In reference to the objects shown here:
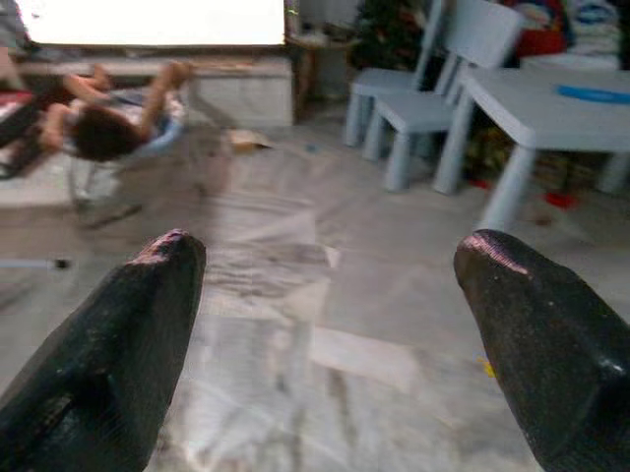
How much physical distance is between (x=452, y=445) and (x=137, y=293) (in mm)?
940

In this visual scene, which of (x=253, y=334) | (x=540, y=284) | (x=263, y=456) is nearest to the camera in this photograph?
(x=540, y=284)

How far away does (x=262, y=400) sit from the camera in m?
0.901

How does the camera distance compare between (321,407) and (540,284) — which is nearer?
(540,284)

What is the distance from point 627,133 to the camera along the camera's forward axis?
95.4 centimetres

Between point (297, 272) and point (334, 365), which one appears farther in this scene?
point (297, 272)

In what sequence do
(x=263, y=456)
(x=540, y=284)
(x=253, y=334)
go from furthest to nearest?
1. (x=253, y=334)
2. (x=263, y=456)
3. (x=540, y=284)

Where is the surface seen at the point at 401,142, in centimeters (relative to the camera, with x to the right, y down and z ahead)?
(31.9, -32.2, 144.6)

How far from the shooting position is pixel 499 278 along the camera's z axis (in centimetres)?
8.2

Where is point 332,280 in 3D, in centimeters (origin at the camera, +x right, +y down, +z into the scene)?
(5.6, 14.7, 118.4)

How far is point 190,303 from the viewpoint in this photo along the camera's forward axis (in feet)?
0.303

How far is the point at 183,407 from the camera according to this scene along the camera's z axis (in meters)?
0.889

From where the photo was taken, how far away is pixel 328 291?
114.9 centimetres

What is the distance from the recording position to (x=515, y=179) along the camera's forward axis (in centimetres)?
103.9

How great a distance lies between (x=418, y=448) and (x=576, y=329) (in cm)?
90.2

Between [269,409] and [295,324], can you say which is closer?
[269,409]

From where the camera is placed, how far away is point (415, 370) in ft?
3.139

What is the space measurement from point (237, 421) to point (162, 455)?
0.522 feet

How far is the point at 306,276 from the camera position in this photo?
1195 mm

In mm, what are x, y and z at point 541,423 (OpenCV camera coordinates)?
(40, 34, 70)

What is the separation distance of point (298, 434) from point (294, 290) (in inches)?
15.79

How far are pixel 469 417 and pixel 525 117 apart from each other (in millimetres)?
745
